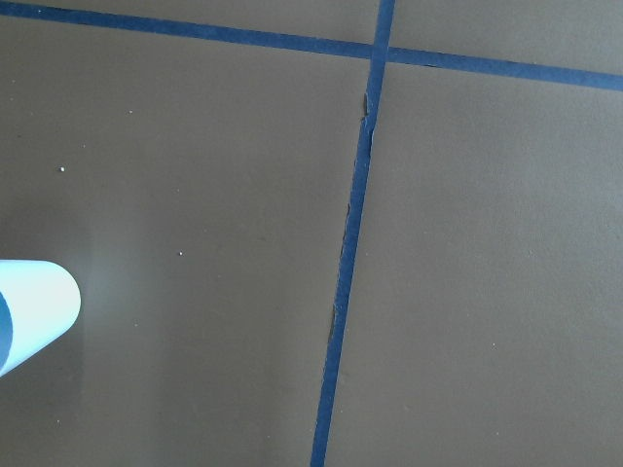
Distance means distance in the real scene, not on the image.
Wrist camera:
how far between the point at (145, 396) and the point at (418, 424)
No need to be exact. Answer: approximately 8 in
Is the point at (145, 396) more distant from the camera than 6 in? Answer: yes
What is the true 3D distance from the point at (423, 20) to the point at (577, 230)? No need to be exact. Answer: approximately 7 in
